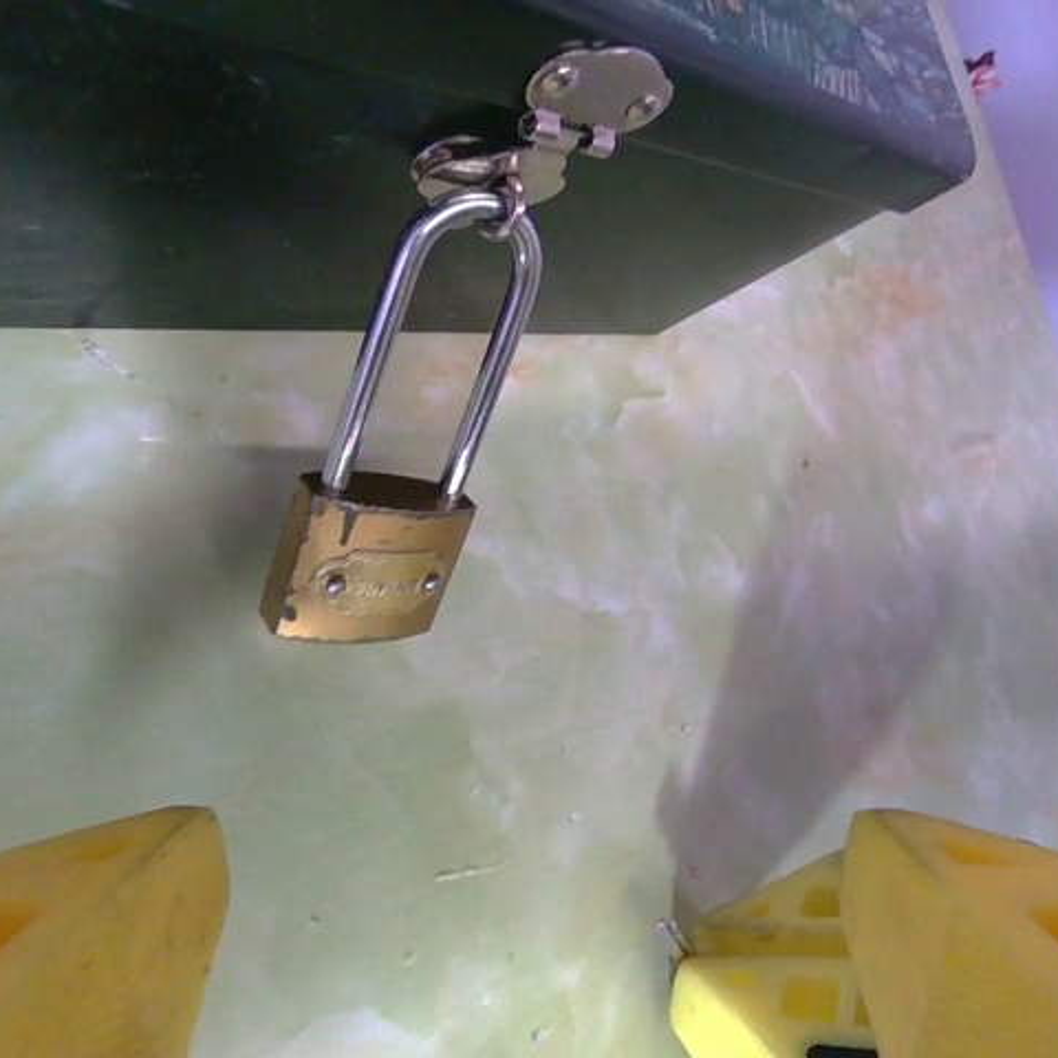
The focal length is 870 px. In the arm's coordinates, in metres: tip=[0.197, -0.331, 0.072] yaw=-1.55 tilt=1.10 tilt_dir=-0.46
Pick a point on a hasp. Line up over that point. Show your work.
Hasp: at (569, 122)
Going straight down, the gripper lands at: (282, 822)
Gap right in the picture ~ -0.010 m (as if seen from straight overhead; perspective puts the point's pixel right of the landing spot)
Gap up in the picture ~ 0.079 m
Picture right, in the arm's axes = (cos(yaw), sin(yaw)) = (cos(-1.55), sin(-1.55)) = (0.021, -1.000)
Picture up, in the arm's axes = (-sin(yaw), cos(yaw)) = (1.000, 0.021)
Move = gap right * picture right + gap up * picture up = -0.010 * (0.021, -1.000) + 0.079 * (1.000, 0.021) = (0.079, 0.012) m
Target = tip + move = (0.197, -0.331) + (0.079, 0.012) = (0.276, -0.319) m
Distance to move = sqrt(0.079**2 + 0.012**2) = 0.080 m
Lined up before moving (within 0.02 m)? 0.080 >= 0.02, so no
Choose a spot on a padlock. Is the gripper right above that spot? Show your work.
Padlock: at (369, 580)
Going straight down, the gripper lands at: (282, 822)
Gap right in the picture ~ 0.001 m
Gap up in the picture ~ 0.036 m
Picture right, in the arm's axes = (cos(yaw), sin(yaw)) = (cos(-1.55), sin(-1.55)) = (0.021, -1.000)
Picture up, in the arm's axes = (-sin(yaw), cos(yaw)) = (1.000, 0.021)
Move = gap right * picture right + gap up * picture up = 0.001 * (0.021, -1.000) + 0.036 * (1.000, 0.021) = (0.036, 0.000) m
Target = tip + move = (0.197, -0.331) + (0.036, 0.000) = (0.233, -0.331) m
Distance to move = sqrt(0.036**2 + 0.000**2) = 0.036 m
Lined up (within 0.02 m)? 0.036 >= 0.02, so no
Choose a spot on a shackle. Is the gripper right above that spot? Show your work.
Shackle: at (448, 331)
Going straight down, the gripper lands at: (282, 822)
Gap right in the picture ~ 0.022 m
Gap up in the picture ~ 0.101 m
Picture right, in the arm's axes = (cos(yaw), sin(yaw)) = (cos(-1.55), sin(-1.55)) = (0.021, -1.000)
Picture up, in the arm's axes = (-sin(yaw), cos(yaw)) = (1.000, 0.021)
Move = gap right * picture right + gap up * picture up = 0.022 * (0.021, -1.000) + 0.101 * (1.000, 0.021) = (0.101, -0.020) m
Target = tip + move = (0.197, -0.331) + (0.101, -0.020) = (0.298, -0.351) m
Distance to move = sqrt(0.101**2 + (-0.020)**2) = 0.103 m
Lined up (within 0.02 m)? 0.103 >= 0.02, so no
